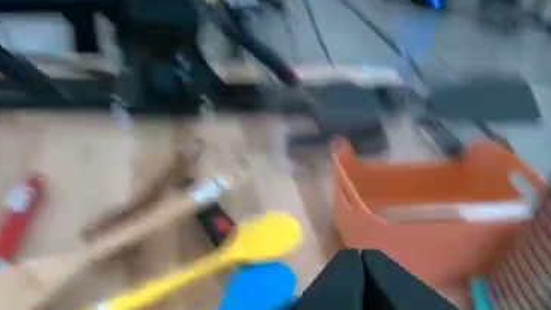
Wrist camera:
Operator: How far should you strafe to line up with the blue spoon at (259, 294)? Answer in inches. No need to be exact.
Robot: Left: 2 inches
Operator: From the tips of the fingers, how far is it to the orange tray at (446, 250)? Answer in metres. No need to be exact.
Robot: Roughly 0.32 metres
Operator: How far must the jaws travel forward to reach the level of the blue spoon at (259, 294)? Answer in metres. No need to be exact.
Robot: Roughly 0.23 metres
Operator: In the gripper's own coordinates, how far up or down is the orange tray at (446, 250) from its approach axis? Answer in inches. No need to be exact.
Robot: Down: 6 inches
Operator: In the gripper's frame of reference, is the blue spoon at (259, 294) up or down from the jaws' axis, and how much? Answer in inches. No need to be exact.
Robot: Down: 6 inches
